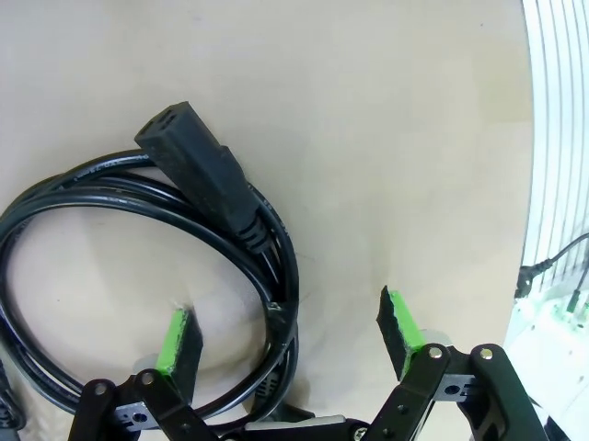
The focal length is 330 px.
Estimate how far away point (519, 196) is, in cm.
15.5
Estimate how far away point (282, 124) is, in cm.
12.2
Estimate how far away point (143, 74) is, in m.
0.11
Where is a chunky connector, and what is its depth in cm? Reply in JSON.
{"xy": [198, 169], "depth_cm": 9.4}
